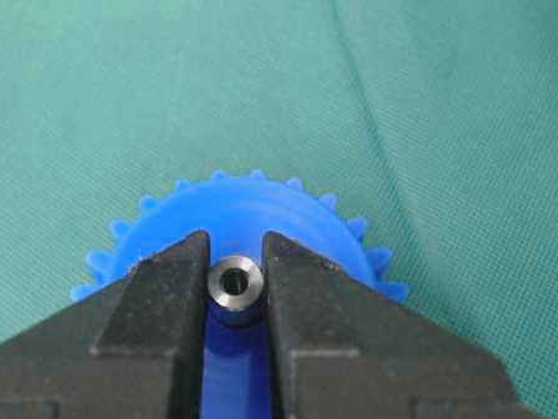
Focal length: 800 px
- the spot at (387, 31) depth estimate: 10.2 inches
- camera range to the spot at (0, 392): 3.3 inches
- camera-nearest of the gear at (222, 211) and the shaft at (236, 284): the shaft
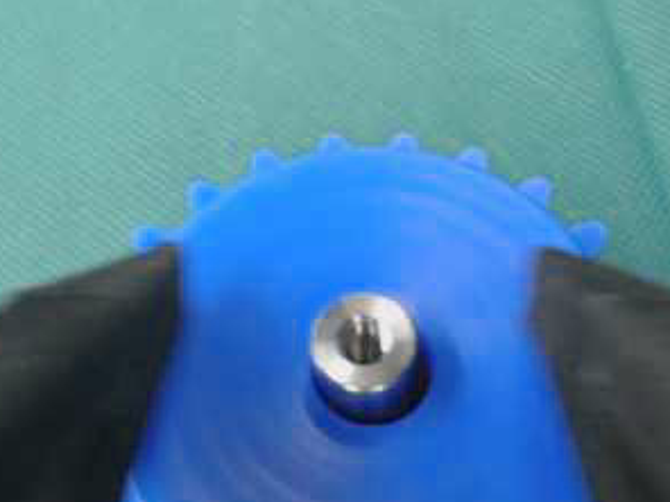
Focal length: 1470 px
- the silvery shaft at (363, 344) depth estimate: 6.5 inches
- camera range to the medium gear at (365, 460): 6.4 inches
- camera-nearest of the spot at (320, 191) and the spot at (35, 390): the spot at (35, 390)
